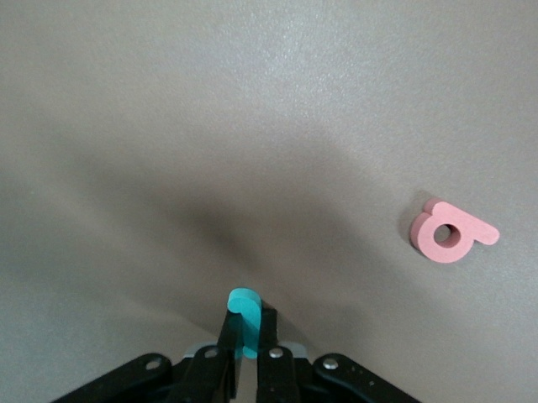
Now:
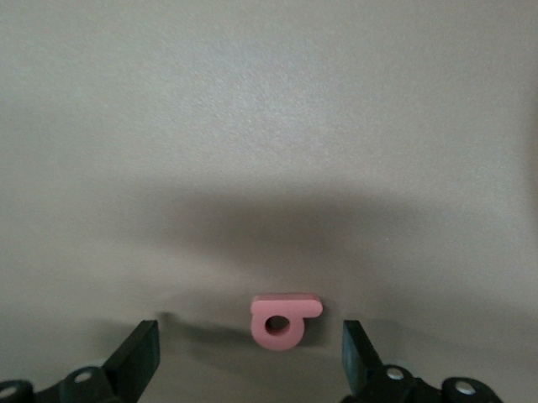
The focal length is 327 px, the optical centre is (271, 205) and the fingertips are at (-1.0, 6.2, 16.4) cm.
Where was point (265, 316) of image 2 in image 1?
[442, 220]
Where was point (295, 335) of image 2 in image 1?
[457, 252]
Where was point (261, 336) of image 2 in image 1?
[425, 238]
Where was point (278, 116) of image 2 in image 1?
out of view
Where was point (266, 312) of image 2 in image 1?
[446, 217]
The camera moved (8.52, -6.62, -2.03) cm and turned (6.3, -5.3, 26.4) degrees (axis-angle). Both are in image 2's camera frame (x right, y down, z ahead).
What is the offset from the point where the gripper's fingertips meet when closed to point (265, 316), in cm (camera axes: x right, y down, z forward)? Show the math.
In image 1: (442, 220)
Lens distortion: small
With the camera's turn undone = (442, 220) rotated by (-6.3, 5.3, -26.4) degrees = (477, 168)
Parallax in x = 477 - 265 = 212 px
Pixels from centre = 477 - 271 = 206 px
Depth = (focal length × move right - pixels from centre × move ahead) / parallax = (327 × 8.52 - 206 × (-2.03)) / 212 = (2786.04 - (-418.18)) / 212 = 3204.22 / 212 = 15.1 cm
Right of the camera = (x - centre x) × depth / focal length = (265 - 271) × 15.1 / 327 = -0.3 cm
Down from the camera = (y - centre y) × depth / focal length = (316 - 205) × 15.1 / 327 = 5.1 cm
Offset = (right, down, depth) - fingertips = (-0.3, 5.1, 15.1) - (-1.0, 6.2, 16.4) = (0.7, -1.1, -1.3) cm
Between the fingers? maybe
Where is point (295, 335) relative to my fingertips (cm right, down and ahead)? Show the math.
In image 1: (457, 252)
Lens distortion: small
With the camera's turn undone = (457, 252) rotated by (-6.3, 5.3, -26.4) degrees = (510, 190)
Parallax in x = 510 - 295 = 215 px
Pixels from centre = 510 - 271 = 239 px
Depth = (focal length × move right - pixels from centre × move ahead) / parallax = (327 × 8.52 - 239 × (-2.03)) / 215 = (2786.04 - (-485.17)) / 215 = 3271.21 / 215 = 15.2 cm
Right of the camera = (x - centre x) × depth / focal length = (295 - 271) × 15.2 / 327 = 1.1 cm
Down from the camera = (y - centre y) × depth / focal length = (335 - 205) × 15.2 / 327 = 6.0 cm
Offset = (right, down, depth) - fingertips = (1.1, 6.0, 15.2) - (-1.0, 6.2, 16.4) = (2.1, -0.2, -1.2) cm
Between the fingers? maybe
